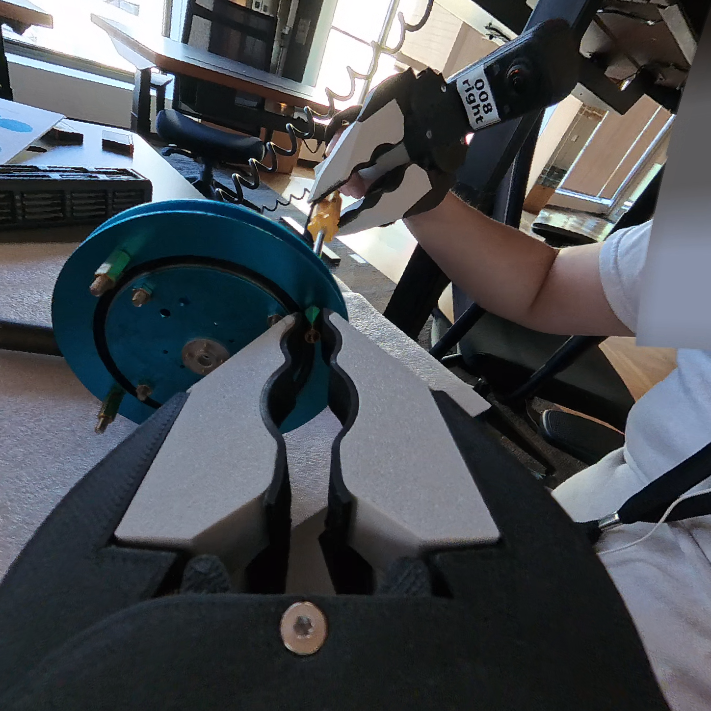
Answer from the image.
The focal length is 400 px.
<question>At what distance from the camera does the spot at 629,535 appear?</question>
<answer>28.5 centimeters</answer>
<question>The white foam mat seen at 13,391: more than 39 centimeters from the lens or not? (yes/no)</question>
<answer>no</answer>
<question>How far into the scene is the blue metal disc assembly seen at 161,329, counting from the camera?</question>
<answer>14.5 centimeters</answer>
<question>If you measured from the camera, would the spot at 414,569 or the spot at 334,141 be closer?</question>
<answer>the spot at 414,569</answer>
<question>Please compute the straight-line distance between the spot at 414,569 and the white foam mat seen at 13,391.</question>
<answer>21.2 centimeters</answer>
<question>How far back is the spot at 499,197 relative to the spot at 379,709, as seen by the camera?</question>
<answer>76.7 centimeters</answer>
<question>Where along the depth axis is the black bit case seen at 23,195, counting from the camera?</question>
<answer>27.3 centimeters</answer>
